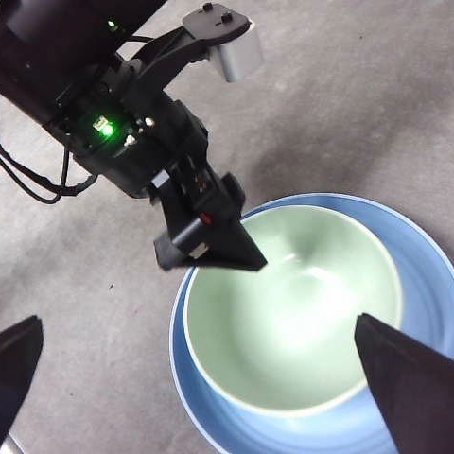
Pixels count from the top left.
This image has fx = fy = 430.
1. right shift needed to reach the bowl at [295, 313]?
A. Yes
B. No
A.
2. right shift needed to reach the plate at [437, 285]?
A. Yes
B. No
A.
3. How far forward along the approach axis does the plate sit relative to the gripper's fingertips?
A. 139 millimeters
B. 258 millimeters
A.
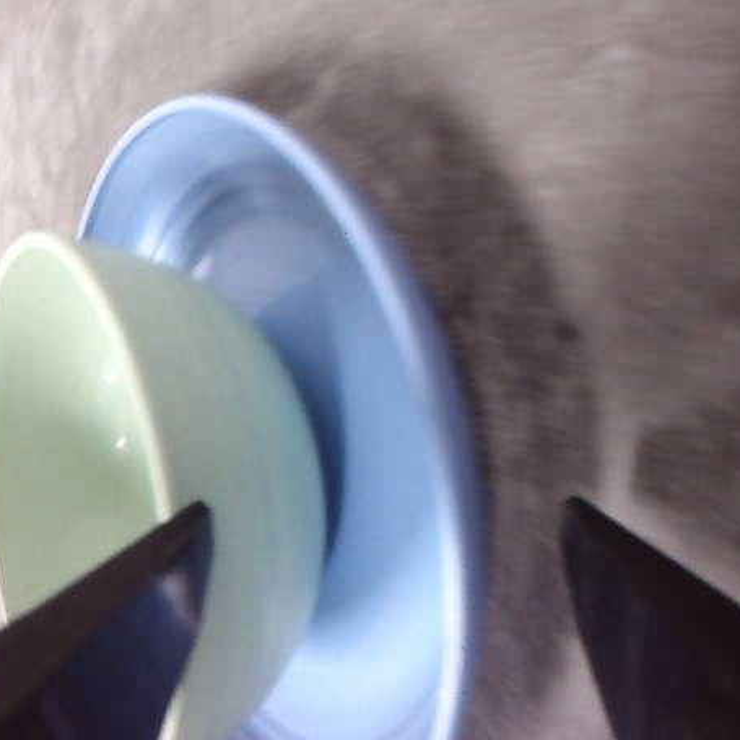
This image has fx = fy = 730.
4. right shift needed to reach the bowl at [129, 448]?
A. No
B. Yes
A.
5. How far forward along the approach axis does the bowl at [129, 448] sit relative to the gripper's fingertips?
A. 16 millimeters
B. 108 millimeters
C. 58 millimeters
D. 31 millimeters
B.
